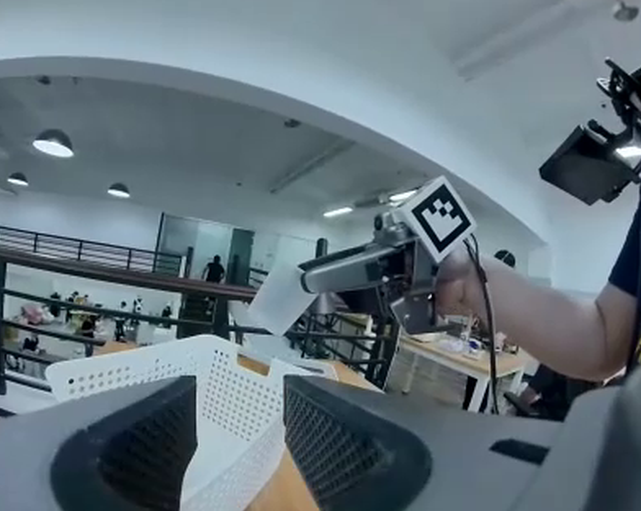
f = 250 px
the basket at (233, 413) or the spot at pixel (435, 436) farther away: The basket at (233, 413).
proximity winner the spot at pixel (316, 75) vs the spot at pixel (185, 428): The spot at pixel (185, 428).
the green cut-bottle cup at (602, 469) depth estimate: No green cut-bottle cup visible.
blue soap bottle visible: No.
